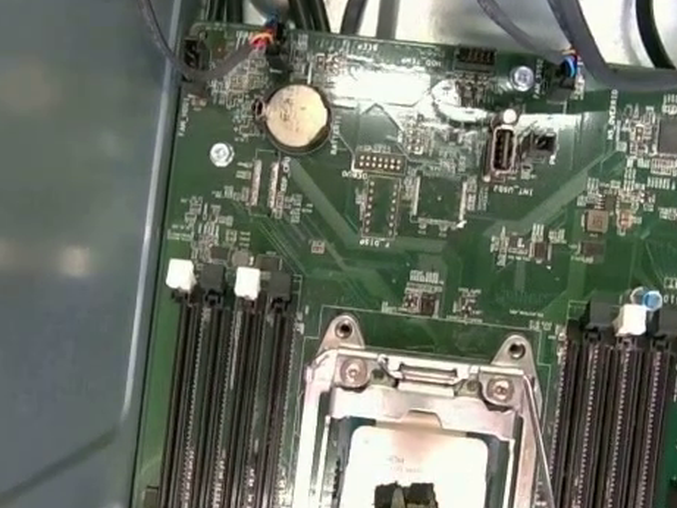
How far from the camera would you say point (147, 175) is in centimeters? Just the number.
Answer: 18.5
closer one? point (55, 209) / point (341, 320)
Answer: point (55, 209)
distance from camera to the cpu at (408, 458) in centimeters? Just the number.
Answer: 17.7
